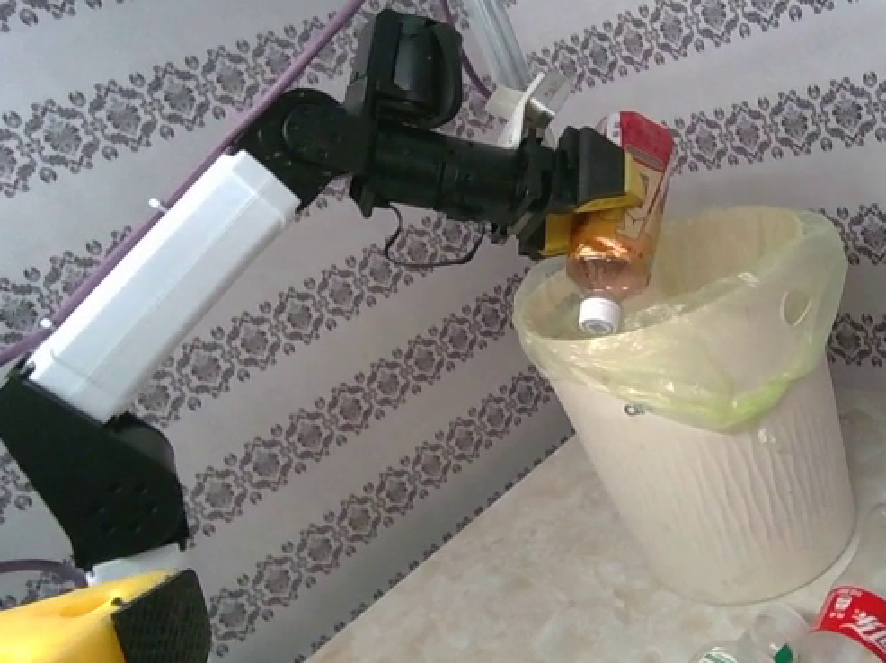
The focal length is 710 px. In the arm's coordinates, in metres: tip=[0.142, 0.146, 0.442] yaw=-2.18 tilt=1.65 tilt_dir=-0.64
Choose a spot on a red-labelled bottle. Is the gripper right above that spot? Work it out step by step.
Red-labelled bottle: pixel (610, 238)
Spot straight below the gripper: below the picture
Offset right in the picture ≈ 0.024 m
Offset up in the picture ≈ 0.428 m
Picture right, in the arm's axes = (cos(yaw), sin(yaw)) = (cos(-2.18), sin(-2.18)) = (-0.572, -0.820)
Picture up, in the arm's axes = (-sin(yaw), cos(yaw)) = (0.820, -0.572)
Move = offset right × picture right + offset up × picture up = 0.024 × (-0.572, -0.820) + 0.428 × (0.820, -0.572) = (0.337, -0.264) m
New position = tip + move = (0.142, 0.146) + (0.337, -0.264) = (0.479, -0.118) m
Length of the move = √(0.337² + (-0.264)²) = 0.428 m
Lined up (within 0.02 m)? 0.428 ≥ 0.02, so no
